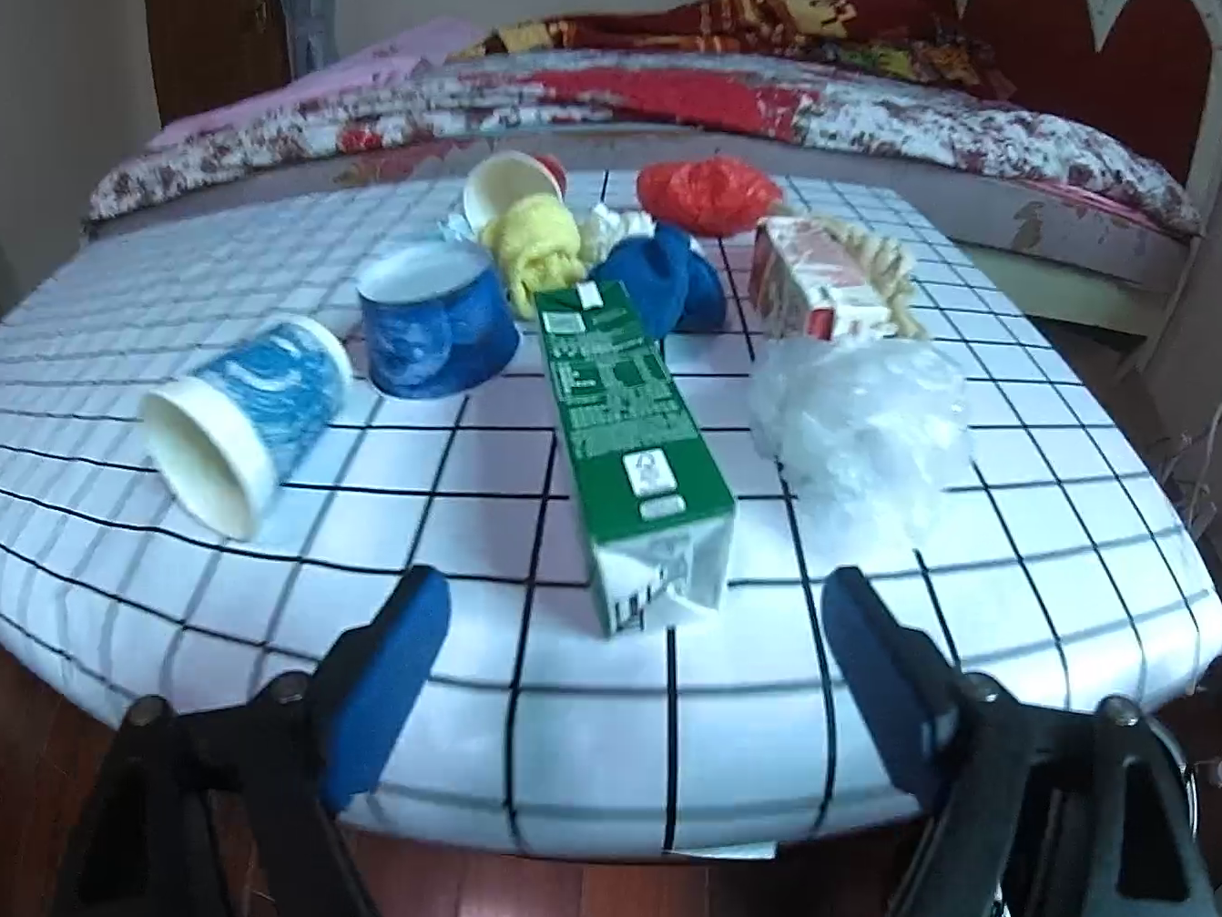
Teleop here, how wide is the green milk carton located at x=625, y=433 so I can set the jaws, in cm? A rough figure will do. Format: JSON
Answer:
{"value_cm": 4}
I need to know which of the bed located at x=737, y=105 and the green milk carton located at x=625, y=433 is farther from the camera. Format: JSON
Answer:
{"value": "bed"}
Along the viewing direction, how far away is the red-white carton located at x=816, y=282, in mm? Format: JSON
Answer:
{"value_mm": 227}
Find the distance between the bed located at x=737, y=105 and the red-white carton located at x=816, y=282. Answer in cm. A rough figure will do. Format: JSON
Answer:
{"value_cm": 44}
